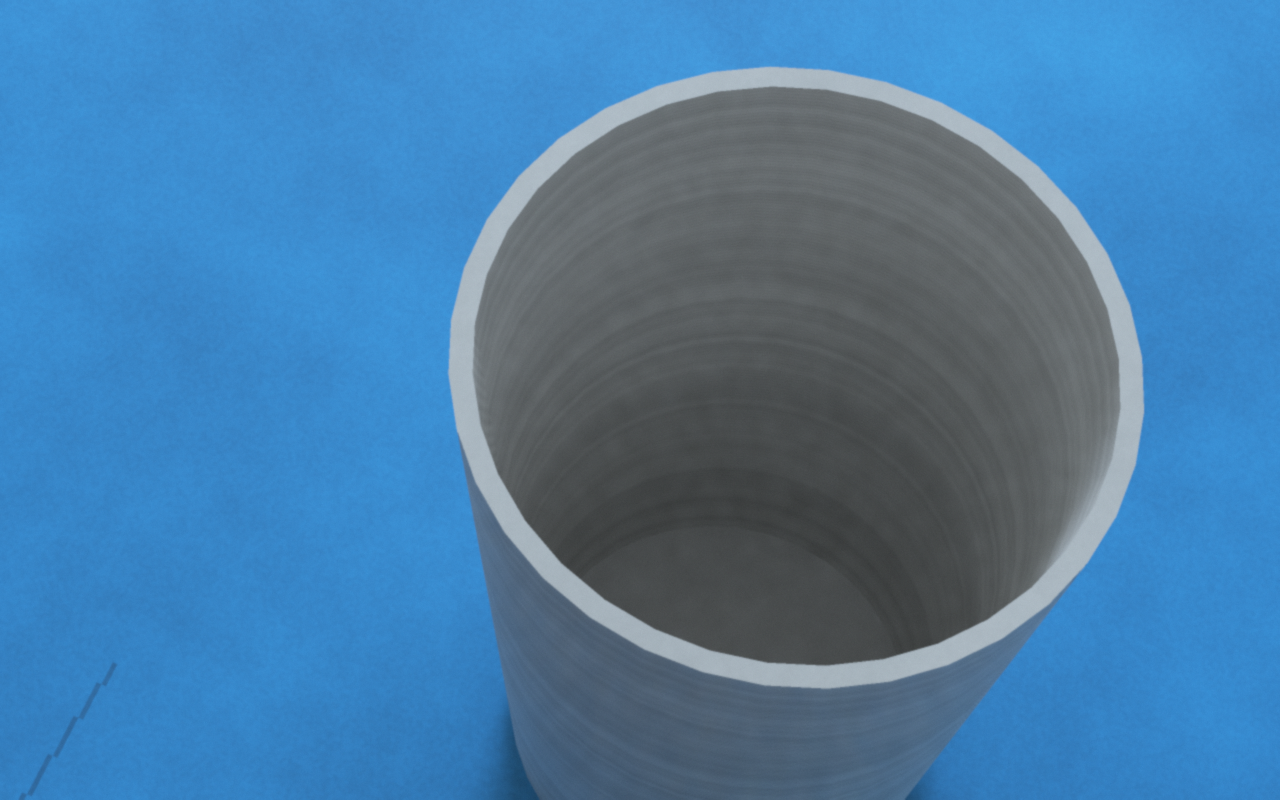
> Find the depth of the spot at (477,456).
Looks like 20.1 in.
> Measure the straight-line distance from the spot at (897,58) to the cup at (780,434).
I get 3.7 in.
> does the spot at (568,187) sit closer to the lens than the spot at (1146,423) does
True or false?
True
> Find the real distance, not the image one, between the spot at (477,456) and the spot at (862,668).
I'd say 2.1 in.
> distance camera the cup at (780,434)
Depth: 23.8 in.
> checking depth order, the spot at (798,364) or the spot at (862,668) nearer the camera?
Pretty sure it's the spot at (862,668).
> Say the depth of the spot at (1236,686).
Around 24.7 in.
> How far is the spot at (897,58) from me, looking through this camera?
The spot at (897,58) sits about 26.5 in away.
